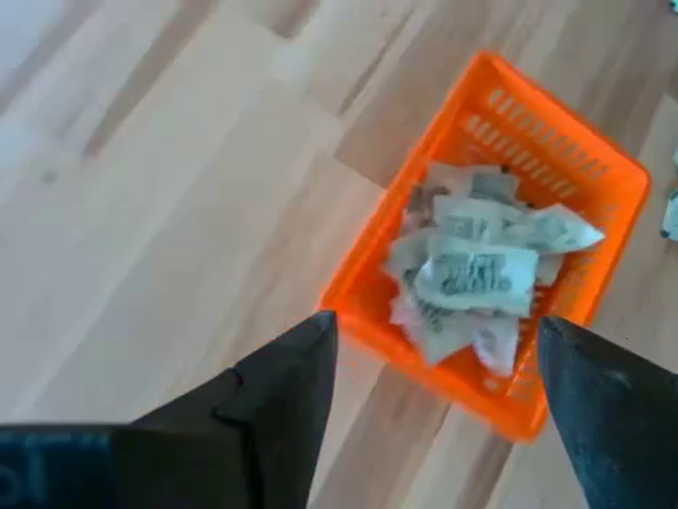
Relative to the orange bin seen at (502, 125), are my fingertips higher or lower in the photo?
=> Lower.
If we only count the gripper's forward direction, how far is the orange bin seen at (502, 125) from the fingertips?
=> Around 6.6 in.
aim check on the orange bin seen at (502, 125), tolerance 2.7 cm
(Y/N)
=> N.
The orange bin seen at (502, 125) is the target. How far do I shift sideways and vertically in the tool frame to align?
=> 1.7 in to the right, then 1.5 in up.
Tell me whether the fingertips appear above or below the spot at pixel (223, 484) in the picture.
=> Above.
